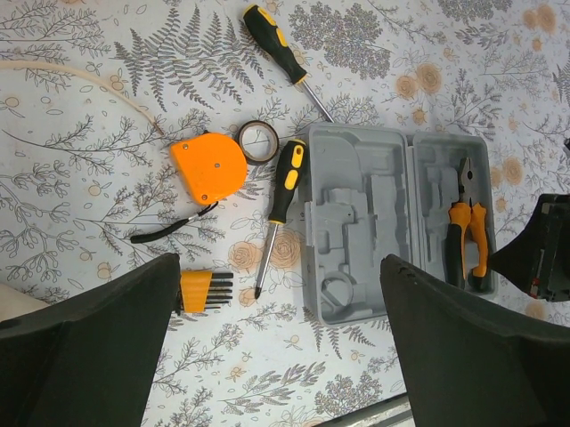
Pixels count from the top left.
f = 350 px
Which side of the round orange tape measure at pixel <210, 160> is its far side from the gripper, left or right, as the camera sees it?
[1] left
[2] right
1

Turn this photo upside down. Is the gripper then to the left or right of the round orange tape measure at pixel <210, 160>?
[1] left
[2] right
1

